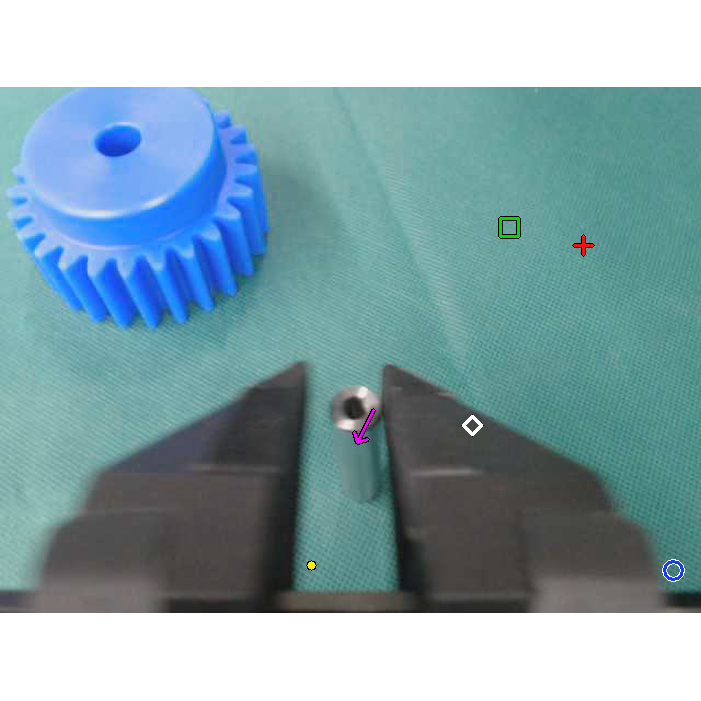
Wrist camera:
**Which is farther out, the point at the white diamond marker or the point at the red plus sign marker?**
The point at the red plus sign marker

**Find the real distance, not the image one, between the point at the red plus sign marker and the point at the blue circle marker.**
0.109 metres

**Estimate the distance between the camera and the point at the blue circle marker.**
0.185 metres

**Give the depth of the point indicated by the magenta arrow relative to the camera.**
0.159 metres

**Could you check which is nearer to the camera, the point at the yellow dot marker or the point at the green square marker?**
The point at the yellow dot marker

